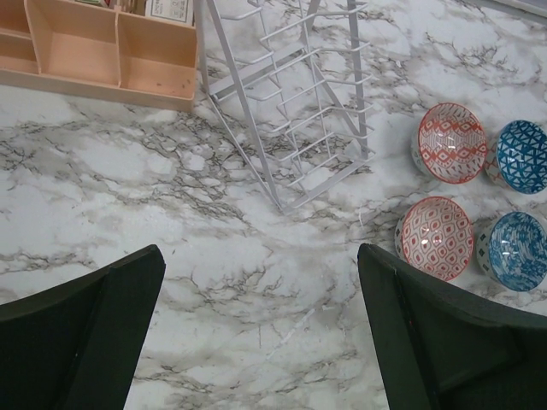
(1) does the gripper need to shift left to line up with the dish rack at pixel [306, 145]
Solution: no
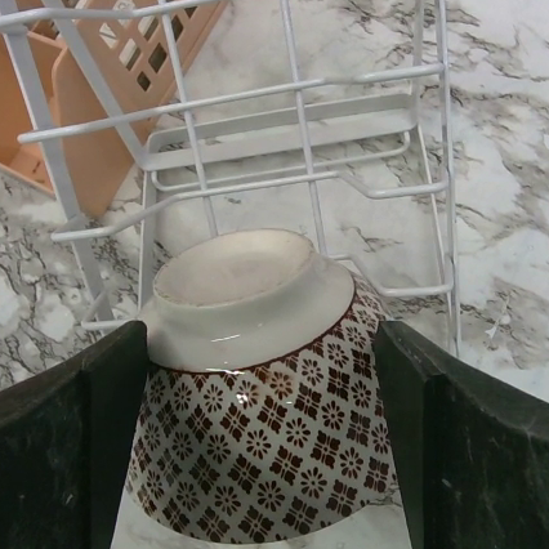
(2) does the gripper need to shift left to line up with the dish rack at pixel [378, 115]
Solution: no
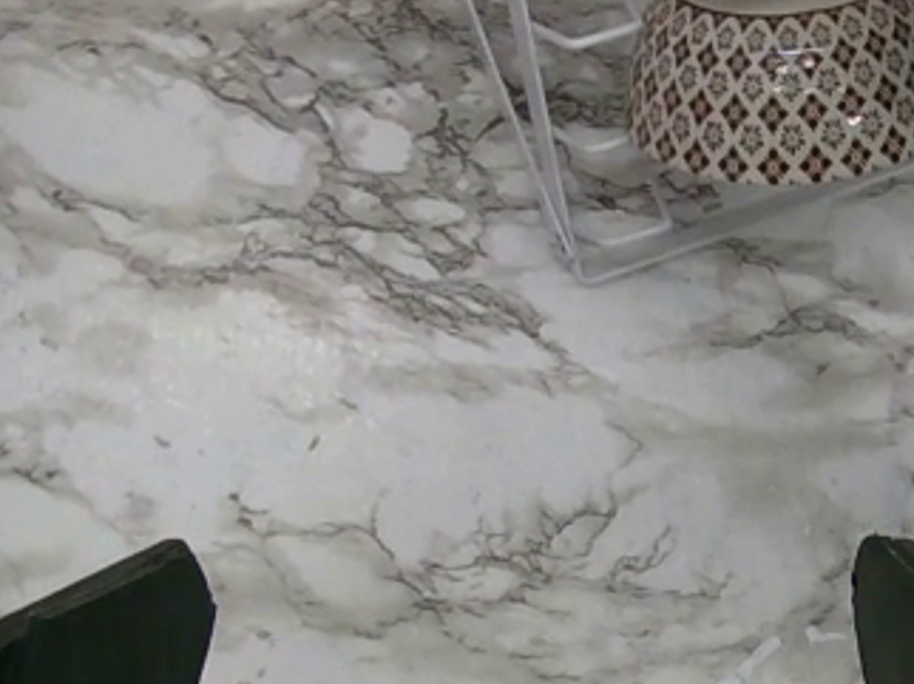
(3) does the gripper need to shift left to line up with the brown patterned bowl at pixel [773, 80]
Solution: no
